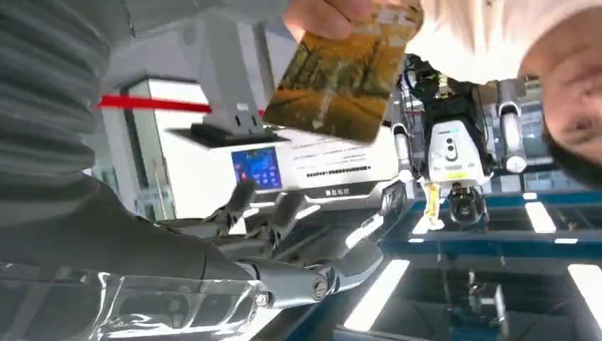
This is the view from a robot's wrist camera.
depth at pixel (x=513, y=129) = 152.2 centimetres
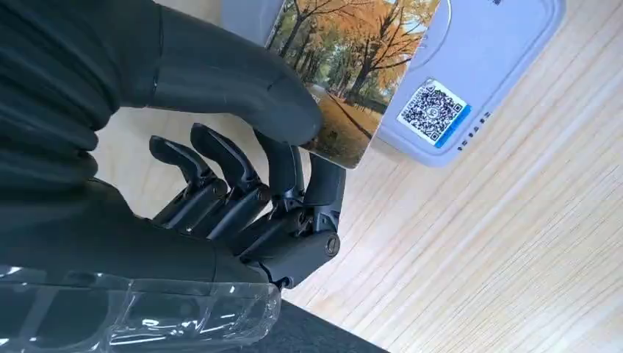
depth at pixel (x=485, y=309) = 18.9 centimetres
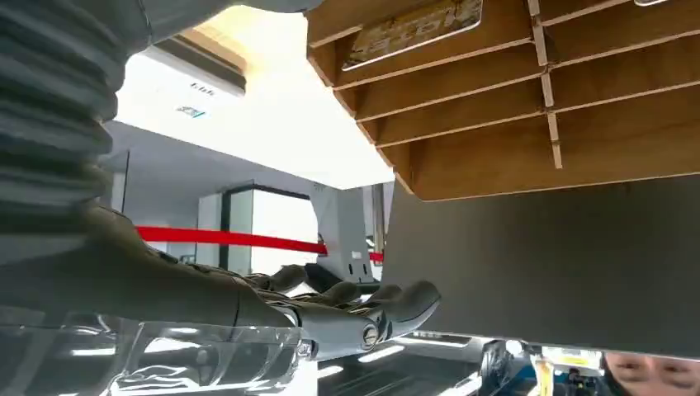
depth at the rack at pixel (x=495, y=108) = 19.4 centimetres
